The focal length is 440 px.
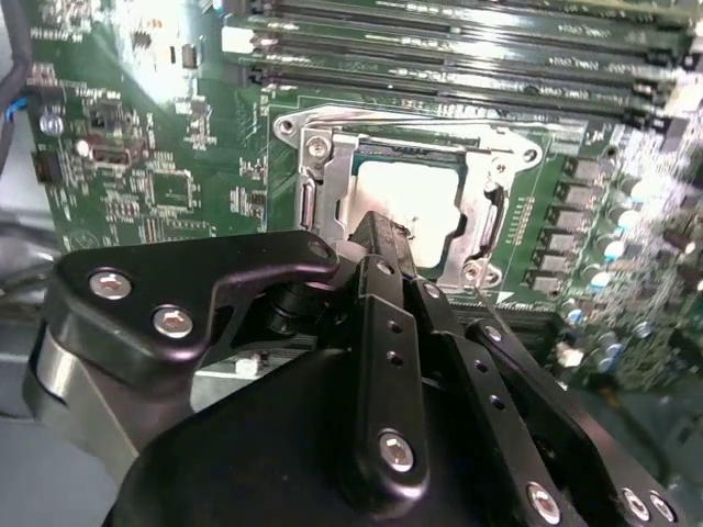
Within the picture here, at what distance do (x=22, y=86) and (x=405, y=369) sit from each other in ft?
0.495

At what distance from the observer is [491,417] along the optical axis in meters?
0.079

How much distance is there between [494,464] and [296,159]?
13.1 centimetres

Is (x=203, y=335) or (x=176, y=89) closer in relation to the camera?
(x=203, y=335)

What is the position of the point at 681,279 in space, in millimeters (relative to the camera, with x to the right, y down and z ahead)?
(153, 8, 199)

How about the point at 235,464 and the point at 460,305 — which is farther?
the point at 460,305

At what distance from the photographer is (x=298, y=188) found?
17.0cm

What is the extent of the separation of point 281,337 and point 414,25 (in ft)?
0.368

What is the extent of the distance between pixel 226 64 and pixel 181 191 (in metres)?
0.054

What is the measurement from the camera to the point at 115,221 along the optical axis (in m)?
0.182

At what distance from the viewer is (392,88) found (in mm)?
156

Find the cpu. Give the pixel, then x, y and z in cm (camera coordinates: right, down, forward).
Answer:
(415, 202), at (2.6, -2.3, 17.0)

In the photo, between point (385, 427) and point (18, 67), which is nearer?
point (385, 427)

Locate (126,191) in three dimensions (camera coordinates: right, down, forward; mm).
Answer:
(-91, -28, 176)

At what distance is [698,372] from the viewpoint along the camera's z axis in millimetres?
200

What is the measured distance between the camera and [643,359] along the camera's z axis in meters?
0.223

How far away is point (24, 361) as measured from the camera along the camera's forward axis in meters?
0.208

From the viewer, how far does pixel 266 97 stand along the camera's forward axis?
15.8 centimetres

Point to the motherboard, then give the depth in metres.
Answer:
(143, 166), 0.171 metres
